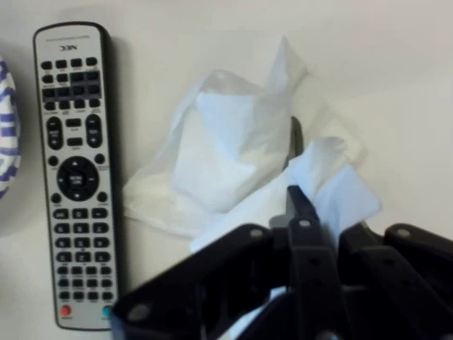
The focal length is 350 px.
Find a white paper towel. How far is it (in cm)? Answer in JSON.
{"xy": [220, 158], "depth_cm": 19.4}
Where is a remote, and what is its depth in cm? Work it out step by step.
Pixel: (69, 43)
Endpoints: (44, 179), (113, 174)
Apparent span = √((113 − 44)² + (179 − 174)²) = 69 px
Actual span ≈ 4.8 cm
Distance = focal length × actual span ÷ apparent span = 350 × 4.8 ÷ 69 = 24.3 cm
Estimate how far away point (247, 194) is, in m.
0.197
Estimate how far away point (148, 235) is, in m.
0.246
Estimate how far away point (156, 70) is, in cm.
23.6
